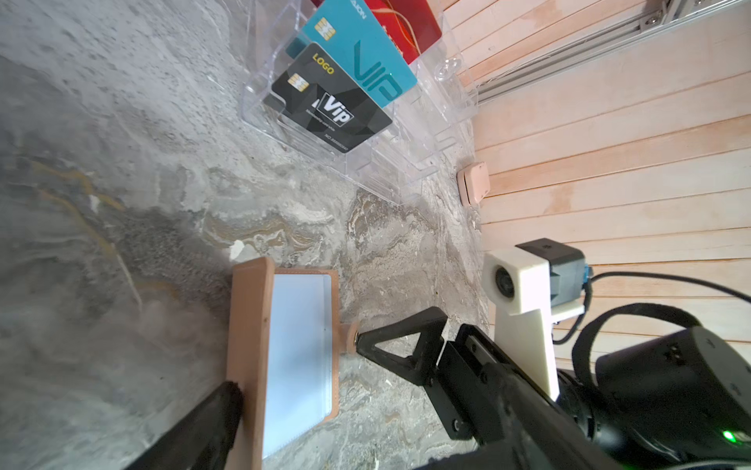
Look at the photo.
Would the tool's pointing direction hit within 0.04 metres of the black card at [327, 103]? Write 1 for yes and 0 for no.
0
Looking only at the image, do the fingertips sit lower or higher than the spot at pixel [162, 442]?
higher
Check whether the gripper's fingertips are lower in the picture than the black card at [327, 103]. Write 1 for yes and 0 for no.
1
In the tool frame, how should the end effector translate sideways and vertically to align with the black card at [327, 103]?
left: 0.029 metres, up: 0.085 metres
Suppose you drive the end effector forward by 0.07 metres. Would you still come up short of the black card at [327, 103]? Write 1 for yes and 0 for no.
1
